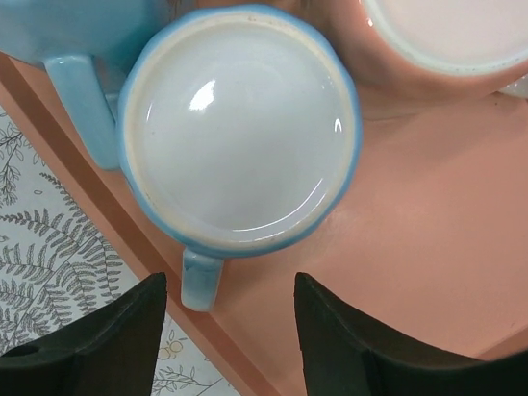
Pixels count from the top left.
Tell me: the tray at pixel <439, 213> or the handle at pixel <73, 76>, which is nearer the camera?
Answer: The handle.
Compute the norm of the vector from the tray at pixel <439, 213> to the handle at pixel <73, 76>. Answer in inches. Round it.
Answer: Approximately 8 inches.
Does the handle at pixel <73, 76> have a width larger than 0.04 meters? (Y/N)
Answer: N.
